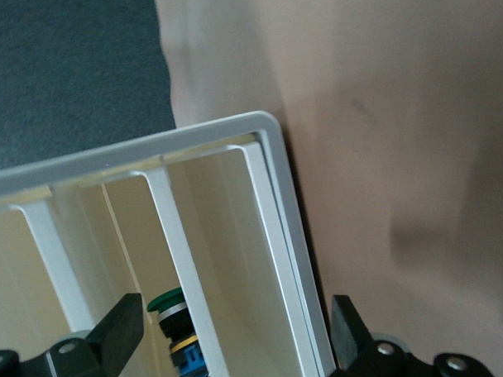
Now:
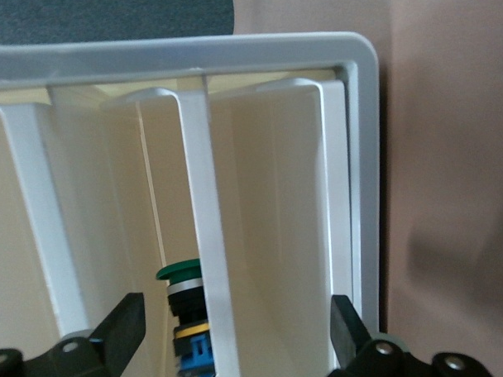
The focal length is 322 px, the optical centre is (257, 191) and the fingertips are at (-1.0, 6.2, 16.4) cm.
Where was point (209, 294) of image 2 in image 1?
[193, 311]
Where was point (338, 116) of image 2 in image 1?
[260, 166]
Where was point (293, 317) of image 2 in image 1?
[266, 324]
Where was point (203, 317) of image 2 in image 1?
[190, 331]
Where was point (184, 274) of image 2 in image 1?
[169, 302]
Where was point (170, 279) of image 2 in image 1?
[159, 309]
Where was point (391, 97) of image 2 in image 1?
[293, 147]
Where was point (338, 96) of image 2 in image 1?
[257, 152]
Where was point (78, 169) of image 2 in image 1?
[74, 237]
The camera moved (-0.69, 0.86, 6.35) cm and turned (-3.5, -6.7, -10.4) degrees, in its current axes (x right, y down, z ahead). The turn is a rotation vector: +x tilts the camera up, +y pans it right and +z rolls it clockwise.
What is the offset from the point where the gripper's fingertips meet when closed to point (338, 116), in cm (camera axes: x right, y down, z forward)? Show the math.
Same point in image 1: (260, 166)
Lens distortion: small
Corrected for the turn = (260, 166) rotated by (3.5, 6.7, 10.4) degrees = (304, 150)
Parallax in x = 304 - 338 = -34 px
Pixels from centre = 304 - 257 = 47 px
Depth = (focal length × move right - pixels from centre × move ahead) / parallax = (322 × (-0.69) - 47 × 6.35) / (-34) = (-222.18 - 298.45) / (-34) = -520.63 / (-34) = 15.3 cm
Right of the camera = (x - centre x) × depth / focal length = (338 - 257) × 15.3 / 322 = 3.8 cm
Down from the camera = (y - centre y) × depth / focal length = (116 - 191) × 15.3 / 322 = -3.6 cm
From the fingertips = (right, down, depth) - fingertips = (3.8, -3.6, 15.3) - (-1.0, 6.2, 16.4) = (4.8, -9.8, -1.1) cm
Between the fingers? no
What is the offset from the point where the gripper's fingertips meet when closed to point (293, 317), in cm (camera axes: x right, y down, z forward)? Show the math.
Same point in image 1: (266, 324)
Lens distortion: small
Corrected for the turn = (266, 324) rotated by (3.5, 6.7, 10.4) degrees = (281, 305)
Parallax in x = 281 - 293 = -12 px
Pixels from centre = 281 - 257 = 24 px
Depth = (focal length × move right - pixels from centre × move ahead) / parallax = (322 × (-0.69) - 24 × 6.35) / (-12) = (-222.18 - 152.4) / (-12) = -374.58 / (-12) = 31.2 cm
Right of the camera ≈ 3.5 cm
Down from the camera ≈ 12.4 cm
From the fingertips = (right, down, depth) - fingertips = (3.5, 12.4, 31.2) - (-1.0, 6.2, 16.4) = (4.5, 6.2, 14.8) cm
Between the fingers? no
